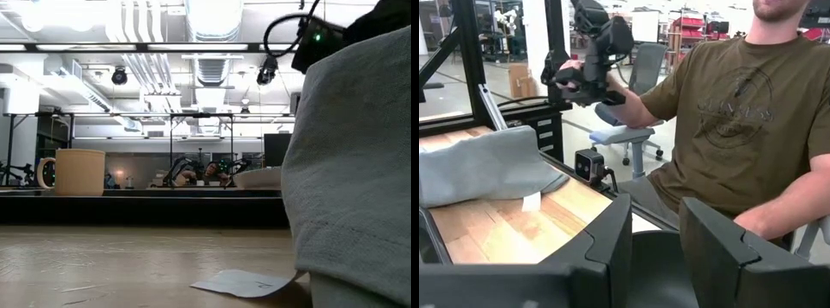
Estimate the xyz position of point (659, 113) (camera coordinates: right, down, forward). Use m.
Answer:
(0.093, -0.108, 0.756)

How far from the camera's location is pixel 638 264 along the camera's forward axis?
10.26 inches

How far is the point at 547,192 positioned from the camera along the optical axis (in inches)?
18.21

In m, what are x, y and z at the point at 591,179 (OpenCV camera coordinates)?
(-0.056, 0.044, 0.483)

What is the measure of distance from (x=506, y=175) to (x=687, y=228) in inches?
15.83

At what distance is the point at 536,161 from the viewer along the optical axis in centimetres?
48.2

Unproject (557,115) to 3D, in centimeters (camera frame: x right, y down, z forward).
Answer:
(-22.2, -12.8, 94.1)

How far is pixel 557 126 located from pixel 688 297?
30.67 inches

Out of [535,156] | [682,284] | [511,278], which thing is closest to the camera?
[511,278]

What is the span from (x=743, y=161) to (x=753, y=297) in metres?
0.577

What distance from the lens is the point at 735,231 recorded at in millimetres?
73

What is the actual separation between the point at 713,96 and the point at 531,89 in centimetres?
324.9

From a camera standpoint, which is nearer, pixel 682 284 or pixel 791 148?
pixel 682 284

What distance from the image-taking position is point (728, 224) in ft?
0.255

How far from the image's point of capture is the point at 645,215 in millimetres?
417

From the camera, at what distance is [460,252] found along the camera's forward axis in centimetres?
33.1

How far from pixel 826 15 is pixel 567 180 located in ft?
10.716

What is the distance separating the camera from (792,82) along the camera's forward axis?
0.527 metres

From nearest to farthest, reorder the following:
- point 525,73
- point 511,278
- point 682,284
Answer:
1. point 511,278
2. point 682,284
3. point 525,73

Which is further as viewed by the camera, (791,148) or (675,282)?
(791,148)

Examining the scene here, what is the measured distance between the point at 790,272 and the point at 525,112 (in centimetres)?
89.9

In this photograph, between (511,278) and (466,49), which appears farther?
(466,49)

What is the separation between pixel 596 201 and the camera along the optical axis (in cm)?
44.1
